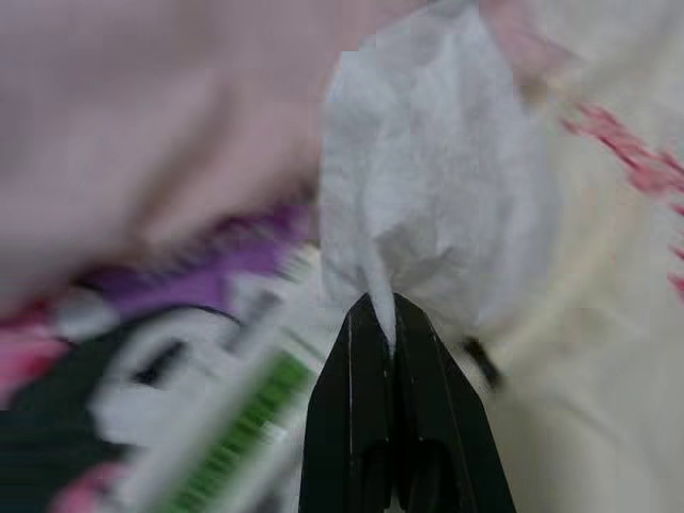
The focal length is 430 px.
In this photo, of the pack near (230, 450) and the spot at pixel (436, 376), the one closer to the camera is the spot at pixel (436, 376).
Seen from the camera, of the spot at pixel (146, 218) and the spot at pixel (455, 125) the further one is the spot at pixel (146, 218).
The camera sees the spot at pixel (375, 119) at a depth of 0.123 m.
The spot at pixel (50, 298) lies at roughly 0.164 m from the camera.
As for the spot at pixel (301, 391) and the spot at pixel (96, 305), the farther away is the spot at pixel (96, 305).
